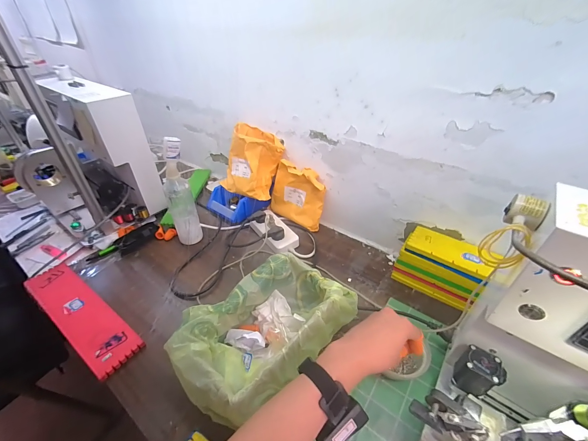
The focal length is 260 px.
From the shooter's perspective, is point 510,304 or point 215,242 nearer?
point 510,304

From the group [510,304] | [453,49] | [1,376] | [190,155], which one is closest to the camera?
[510,304]

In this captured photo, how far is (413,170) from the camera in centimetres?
55.5

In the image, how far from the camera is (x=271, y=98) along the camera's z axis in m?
0.69

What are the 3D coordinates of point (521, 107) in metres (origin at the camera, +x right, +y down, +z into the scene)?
(0.362, -0.179, 0.419)

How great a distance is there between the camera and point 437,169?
528 millimetres

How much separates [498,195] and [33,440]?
5.979ft

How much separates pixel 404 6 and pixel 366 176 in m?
0.32

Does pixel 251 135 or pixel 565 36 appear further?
pixel 251 135

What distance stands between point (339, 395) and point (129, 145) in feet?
2.33

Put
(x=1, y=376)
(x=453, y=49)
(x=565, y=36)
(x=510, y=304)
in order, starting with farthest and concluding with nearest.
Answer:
(x=1, y=376) → (x=453, y=49) → (x=565, y=36) → (x=510, y=304)

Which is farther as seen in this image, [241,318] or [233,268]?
[233,268]

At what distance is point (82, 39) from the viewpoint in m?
1.10

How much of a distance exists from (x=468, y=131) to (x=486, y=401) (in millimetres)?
438

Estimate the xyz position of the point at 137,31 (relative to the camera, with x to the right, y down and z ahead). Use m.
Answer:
(-0.533, -0.646, 0.901)

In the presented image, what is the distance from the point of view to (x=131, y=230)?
2.387 feet

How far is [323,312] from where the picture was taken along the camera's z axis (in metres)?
0.44

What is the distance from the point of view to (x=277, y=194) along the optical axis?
779mm

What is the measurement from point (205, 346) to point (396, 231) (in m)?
0.49

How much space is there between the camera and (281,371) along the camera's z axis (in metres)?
0.39

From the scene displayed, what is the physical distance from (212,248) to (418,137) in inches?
21.64

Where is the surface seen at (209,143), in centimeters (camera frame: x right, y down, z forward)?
(-29.6, -27.3, 93.0)

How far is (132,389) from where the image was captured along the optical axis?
1.430 ft
